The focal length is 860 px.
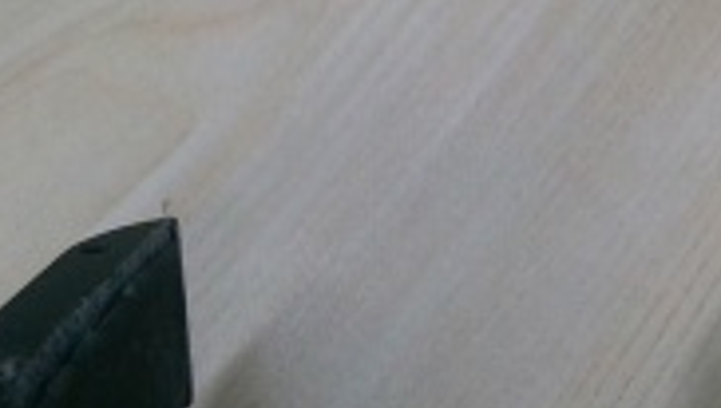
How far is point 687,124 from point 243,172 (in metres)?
0.07

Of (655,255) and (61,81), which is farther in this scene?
(61,81)

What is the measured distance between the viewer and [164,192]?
0.13m

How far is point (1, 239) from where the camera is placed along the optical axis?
12.4 centimetres

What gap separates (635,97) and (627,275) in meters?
0.03

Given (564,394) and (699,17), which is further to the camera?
(699,17)

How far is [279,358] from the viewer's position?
112 mm

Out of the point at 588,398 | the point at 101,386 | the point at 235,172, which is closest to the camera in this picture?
the point at 101,386

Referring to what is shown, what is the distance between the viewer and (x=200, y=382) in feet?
0.37

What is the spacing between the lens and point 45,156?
0.13 meters

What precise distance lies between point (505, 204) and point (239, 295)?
39 millimetres

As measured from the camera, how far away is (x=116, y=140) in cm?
13.1

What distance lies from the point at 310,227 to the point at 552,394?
0.131 ft

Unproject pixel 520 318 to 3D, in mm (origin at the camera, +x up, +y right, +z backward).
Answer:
(-15, 21, -112)

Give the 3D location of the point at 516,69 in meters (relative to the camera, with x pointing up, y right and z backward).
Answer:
(0.021, 0.024, -0.131)

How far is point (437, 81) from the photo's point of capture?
131 mm

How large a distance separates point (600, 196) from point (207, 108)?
0.06 metres

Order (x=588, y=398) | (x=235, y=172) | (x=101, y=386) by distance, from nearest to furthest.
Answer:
(x=101, y=386) < (x=588, y=398) < (x=235, y=172)

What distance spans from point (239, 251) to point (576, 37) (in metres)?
0.06

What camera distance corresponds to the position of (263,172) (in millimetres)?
126

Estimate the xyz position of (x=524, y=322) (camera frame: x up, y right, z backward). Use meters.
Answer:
(-0.016, 0.022, -0.112)

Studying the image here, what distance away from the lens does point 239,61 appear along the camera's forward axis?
136mm

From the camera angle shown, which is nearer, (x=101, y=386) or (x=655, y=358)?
(x=101, y=386)
